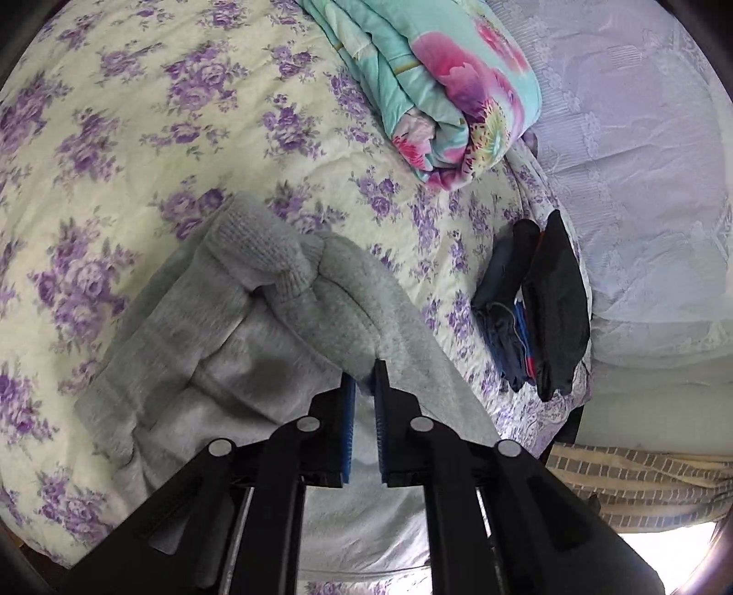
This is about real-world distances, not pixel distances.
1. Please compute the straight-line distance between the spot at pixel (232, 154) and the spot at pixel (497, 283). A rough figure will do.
37 cm.
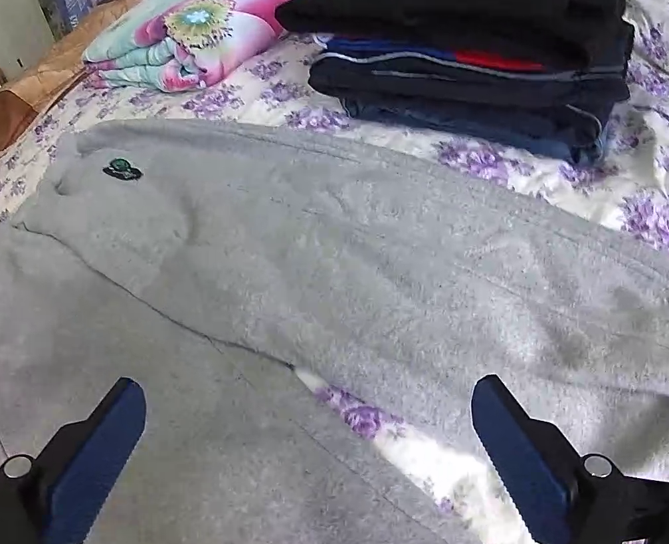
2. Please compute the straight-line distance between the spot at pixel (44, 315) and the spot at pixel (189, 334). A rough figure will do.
15 cm.
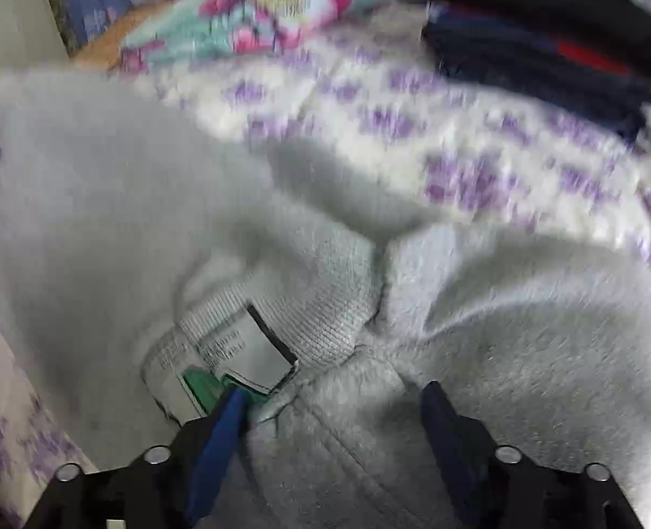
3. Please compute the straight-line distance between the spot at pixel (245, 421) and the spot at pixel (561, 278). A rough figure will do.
14 cm.
